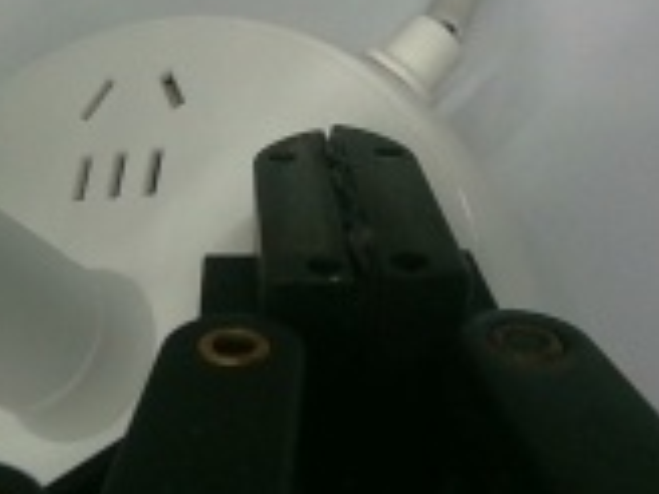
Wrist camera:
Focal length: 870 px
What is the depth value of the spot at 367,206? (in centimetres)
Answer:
Its depth is about 8.1 centimetres.
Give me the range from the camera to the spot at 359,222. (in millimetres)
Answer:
Around 81 millimetres.
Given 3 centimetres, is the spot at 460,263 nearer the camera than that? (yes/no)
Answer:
No
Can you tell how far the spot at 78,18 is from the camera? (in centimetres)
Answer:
I'd estimate 18.8 centimetres.
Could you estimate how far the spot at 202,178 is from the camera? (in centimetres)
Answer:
I'd estimate 12.3 centimetres.
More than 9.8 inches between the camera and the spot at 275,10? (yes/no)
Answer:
No
